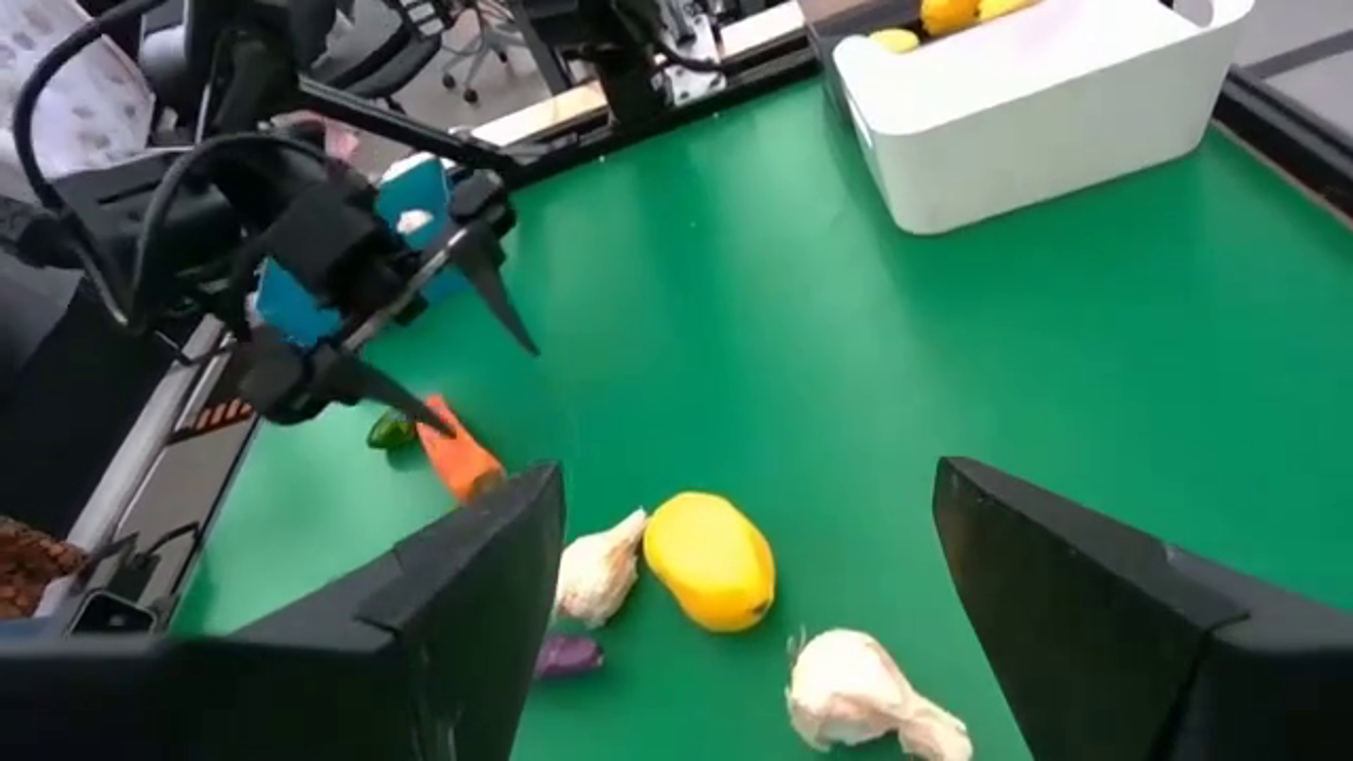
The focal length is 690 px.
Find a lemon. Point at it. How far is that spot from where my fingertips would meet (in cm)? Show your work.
Where the fingertips would meet: pixel (740, 493), depth ≈ 10.9 cm
Lemon: pixel (707, 550), depth ≈ 29.6 cm
Ahead = object depth - fingertip depth = 29.6 - 10.9 = 18.7 cm
Right of the fingertips ≈ 0.4 cm
Down from the fingertips ≈ 5.7 cm
Total distance = sqrt(ahead^2 + right^2 + down^2) = sqrt(18.7^2 + 0.4^2 + 5.7^2) = 19.6 cm
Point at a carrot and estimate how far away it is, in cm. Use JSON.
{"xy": [468, 466], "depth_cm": 40.7}
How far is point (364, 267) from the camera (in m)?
0.38
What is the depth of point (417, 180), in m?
0.65
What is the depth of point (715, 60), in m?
0.69
